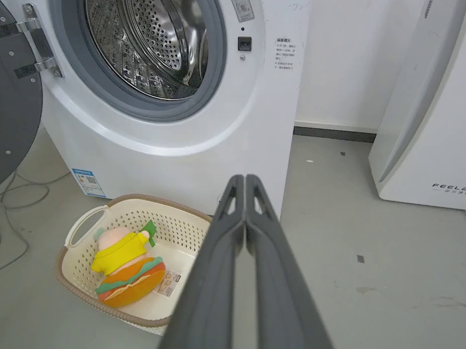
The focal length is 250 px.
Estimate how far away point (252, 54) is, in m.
0.413
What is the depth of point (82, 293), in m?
0.415
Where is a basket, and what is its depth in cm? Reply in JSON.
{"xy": [130, 211], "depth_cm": 60.4}
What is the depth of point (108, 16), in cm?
57.5
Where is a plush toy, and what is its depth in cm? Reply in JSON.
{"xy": [134, 270], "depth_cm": 51.9}
